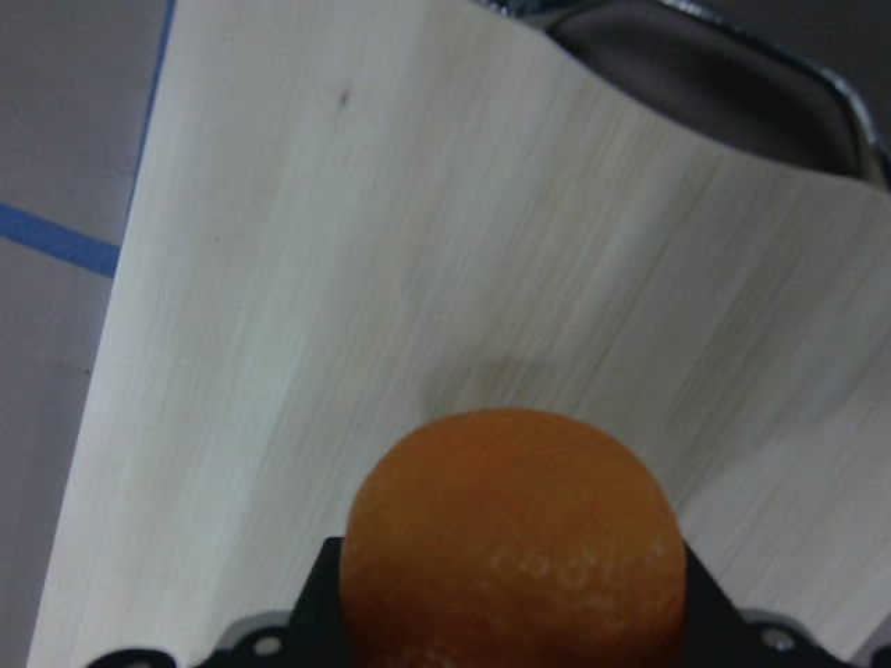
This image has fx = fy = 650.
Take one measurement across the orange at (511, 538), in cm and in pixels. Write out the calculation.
Physical span ≈ 6.5 cm
Endpoints: (345, 538), (682, 538)
Span in pixels = 682 − 345 = 337 px
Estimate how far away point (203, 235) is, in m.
0.169
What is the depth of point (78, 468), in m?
0.197
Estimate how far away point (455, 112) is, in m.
0.154
